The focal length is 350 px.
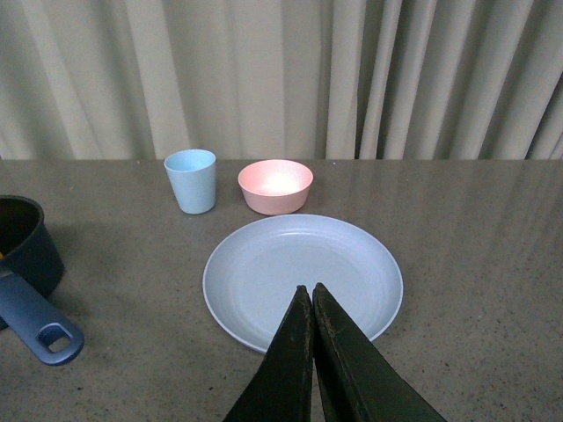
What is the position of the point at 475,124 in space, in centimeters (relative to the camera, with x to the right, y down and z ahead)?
(38.0, -17.8, 68.1)

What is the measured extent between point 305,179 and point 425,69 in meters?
0.32

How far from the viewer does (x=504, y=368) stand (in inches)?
13.03

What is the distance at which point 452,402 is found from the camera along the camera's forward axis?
0.30m

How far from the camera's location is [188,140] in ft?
2.31

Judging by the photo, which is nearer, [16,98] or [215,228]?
[215,228]

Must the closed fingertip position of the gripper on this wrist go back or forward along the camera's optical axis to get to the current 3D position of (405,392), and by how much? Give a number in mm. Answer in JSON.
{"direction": "back", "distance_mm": 39}

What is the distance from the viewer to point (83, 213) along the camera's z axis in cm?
56.4

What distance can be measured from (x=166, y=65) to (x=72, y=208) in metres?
0.30

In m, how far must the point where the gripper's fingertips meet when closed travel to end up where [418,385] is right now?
0.28

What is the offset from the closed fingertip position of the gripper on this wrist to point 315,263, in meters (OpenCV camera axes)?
(0.035, 0.039, 0.349)

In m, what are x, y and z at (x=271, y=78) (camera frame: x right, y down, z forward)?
(-0.019, -0.249, 0.637)

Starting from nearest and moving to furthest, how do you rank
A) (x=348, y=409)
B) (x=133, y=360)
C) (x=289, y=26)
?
(x=348, y=409), (x=133, y=360), (x=289, y=26)

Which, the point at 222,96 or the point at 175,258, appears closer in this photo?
the point at 175,258

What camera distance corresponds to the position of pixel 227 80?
25.87 inches

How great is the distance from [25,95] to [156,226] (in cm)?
43.0

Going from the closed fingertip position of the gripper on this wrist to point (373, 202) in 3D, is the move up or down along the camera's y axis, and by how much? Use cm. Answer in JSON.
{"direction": "up", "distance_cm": 4.4}

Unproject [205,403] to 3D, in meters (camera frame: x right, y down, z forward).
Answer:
(-0.067, 0.165, 0.304)

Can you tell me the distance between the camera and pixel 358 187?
63.7 centimetres

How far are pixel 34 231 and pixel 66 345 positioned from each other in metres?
0.18

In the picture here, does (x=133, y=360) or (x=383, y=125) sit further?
(x=383, y=125)

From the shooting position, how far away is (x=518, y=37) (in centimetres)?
57.7

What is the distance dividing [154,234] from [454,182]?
53.8 cm

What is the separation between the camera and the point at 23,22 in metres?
0.61

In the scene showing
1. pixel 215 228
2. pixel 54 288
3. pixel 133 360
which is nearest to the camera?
pixel 133 360

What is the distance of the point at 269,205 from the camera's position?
1.765ft

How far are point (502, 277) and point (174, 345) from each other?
40.1 cm
